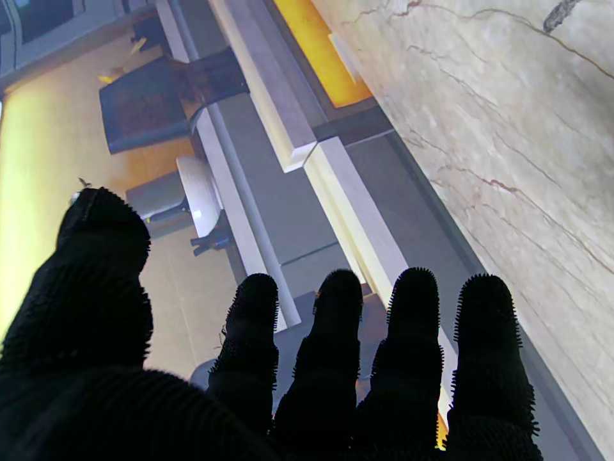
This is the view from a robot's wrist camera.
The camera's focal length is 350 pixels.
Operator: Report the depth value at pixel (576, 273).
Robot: about 27.2 centimetres
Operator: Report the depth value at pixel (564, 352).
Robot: about 34.6 centimetres
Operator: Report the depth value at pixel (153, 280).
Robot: about 47.1 centimetres
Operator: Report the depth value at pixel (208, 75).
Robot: about 61.7 centimetres
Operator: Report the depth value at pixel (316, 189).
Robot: about 50.5 centimetres
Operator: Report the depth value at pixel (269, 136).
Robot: about 55.1 centimetres
